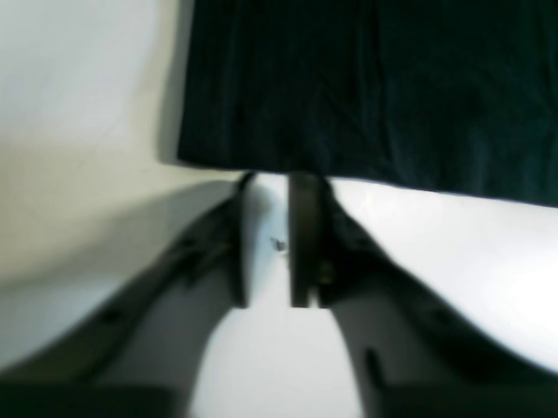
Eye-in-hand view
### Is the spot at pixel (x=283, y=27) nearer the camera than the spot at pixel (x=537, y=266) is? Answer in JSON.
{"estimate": true}

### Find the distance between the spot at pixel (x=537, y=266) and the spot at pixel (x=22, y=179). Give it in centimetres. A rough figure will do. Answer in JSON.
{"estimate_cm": 23}

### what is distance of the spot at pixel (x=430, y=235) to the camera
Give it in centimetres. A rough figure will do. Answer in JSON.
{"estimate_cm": 14}

